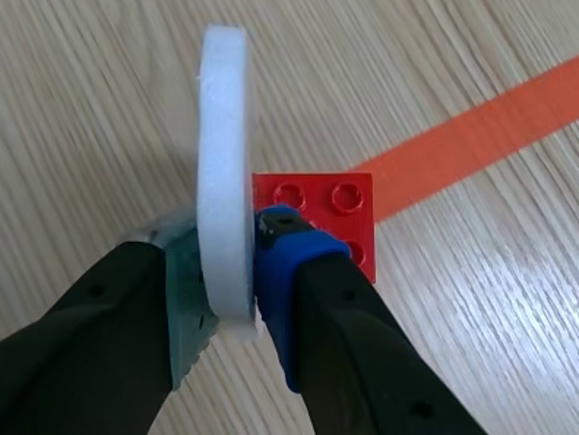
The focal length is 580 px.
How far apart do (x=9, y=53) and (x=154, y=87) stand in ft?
0.169

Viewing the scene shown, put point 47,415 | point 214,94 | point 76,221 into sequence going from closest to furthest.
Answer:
point 47,415, point 214,94, point 76,221

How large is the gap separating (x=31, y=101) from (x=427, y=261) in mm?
142

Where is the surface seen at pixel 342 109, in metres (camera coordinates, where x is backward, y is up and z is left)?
(-0.195, 0.037, -0.018)

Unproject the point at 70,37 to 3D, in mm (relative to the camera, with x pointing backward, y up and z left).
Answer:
(-197, 62, 75)

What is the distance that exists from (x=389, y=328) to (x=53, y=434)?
46 millimetres

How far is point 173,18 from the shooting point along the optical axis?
0.199 metres

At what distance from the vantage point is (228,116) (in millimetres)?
91

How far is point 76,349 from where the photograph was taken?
0.248ft

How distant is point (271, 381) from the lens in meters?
0.179

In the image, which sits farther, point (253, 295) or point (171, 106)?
point (171, 106)

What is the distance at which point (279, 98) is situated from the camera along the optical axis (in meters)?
0.195

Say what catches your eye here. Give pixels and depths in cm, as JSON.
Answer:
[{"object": "small red brick", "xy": [322, 204], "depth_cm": 15.7}]

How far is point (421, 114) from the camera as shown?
0.640 feet

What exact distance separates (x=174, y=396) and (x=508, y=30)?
0.551 feet

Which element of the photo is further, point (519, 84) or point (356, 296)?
point (519, 84)

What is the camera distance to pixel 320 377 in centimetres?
8.9

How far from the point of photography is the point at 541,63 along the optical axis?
20.0 cm
